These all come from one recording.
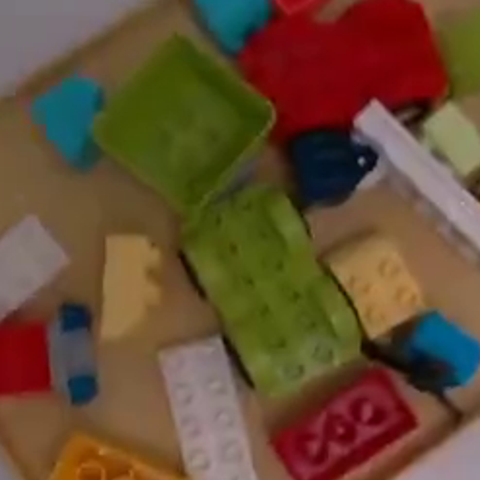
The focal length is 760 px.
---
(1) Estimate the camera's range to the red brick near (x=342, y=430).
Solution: ~14.0in
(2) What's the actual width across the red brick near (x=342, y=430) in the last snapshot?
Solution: ~1.4in
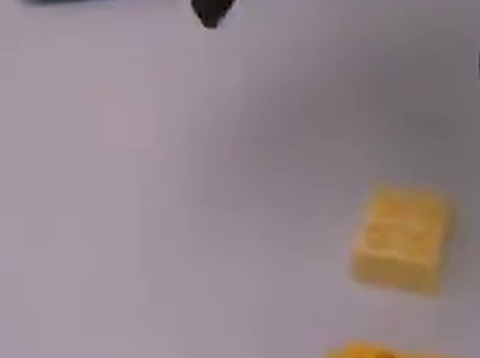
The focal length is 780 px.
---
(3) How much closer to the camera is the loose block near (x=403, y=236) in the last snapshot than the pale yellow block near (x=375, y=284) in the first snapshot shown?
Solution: 2.2in
